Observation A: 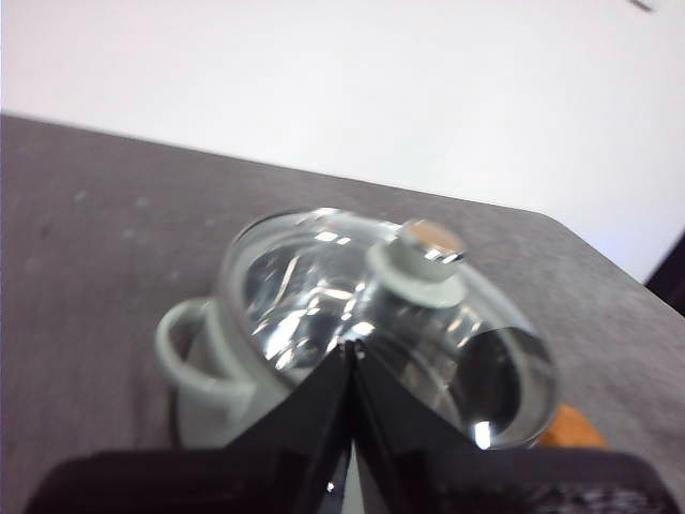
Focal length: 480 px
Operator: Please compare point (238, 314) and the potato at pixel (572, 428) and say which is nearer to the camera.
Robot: Between point (238, 314) and the potato at pixel (572, 428), the one that comes first in depth is point (238, 314).
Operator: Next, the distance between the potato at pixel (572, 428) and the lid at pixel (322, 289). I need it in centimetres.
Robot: Taking depth into account, the potato at pixel (572, 428) and the lid at pixel (322, 289) are 26.9 centimetres apart.
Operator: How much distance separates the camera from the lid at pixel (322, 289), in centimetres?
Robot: The lid at pixel (322, 289) is at a depth of 41.2 centimetres.
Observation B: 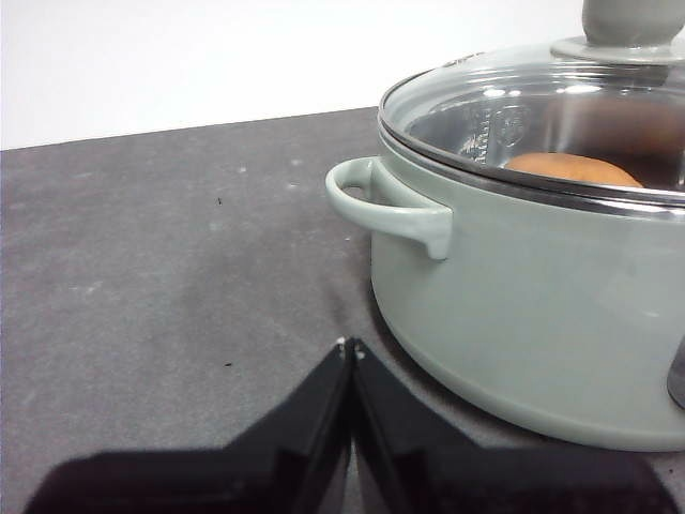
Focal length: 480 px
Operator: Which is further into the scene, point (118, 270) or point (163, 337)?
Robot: For point (118, 270) versus point (163, 337), the deeper object is point (118, 270).
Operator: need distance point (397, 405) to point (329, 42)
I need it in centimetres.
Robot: In the real scene, point (397, 405) and point (329, 42) are separated by 73.6 centimetres, point to point.
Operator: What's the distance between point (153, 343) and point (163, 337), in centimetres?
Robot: Measured point to point, point (153, 343) and point (163, 337) are 0.7 centimetres apart.
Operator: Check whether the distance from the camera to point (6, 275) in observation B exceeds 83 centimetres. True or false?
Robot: false
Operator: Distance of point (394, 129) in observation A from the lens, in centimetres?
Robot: The distance from the camera to point (394, 129) in observation A is 92.4 centimetres.
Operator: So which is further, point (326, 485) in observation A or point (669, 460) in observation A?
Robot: Of point (326, 485) in observation A and point (669, 460) in observation A, the one farther from the camera is point (669, 460) in observation A.
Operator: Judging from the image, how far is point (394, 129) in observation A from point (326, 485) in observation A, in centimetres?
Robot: Taking depth into account, point (394, 129) in observation A and point (326, 485) in observation A are 88.5 centimetres apart.
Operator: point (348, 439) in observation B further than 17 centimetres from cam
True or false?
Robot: false
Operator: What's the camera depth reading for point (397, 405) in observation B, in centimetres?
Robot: The camera is separated from point (397, 405) in observation B by 9.3 centimetres.
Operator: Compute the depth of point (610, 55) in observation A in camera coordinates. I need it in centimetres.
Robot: The distance from the camera to point (610, 55) in observation A is 100.7 centimetres.
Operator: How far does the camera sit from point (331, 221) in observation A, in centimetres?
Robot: The z-distance from the camera to point (331, 221) in observation A is 40.5 centimetres.
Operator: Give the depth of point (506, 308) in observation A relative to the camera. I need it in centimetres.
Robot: Point (506, 308) in observation A is at a depth of 40.0 centimetres.
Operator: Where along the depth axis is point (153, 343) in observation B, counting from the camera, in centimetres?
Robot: The range from the camera to point (153, 343) in observation B is 32.7 centimetres.
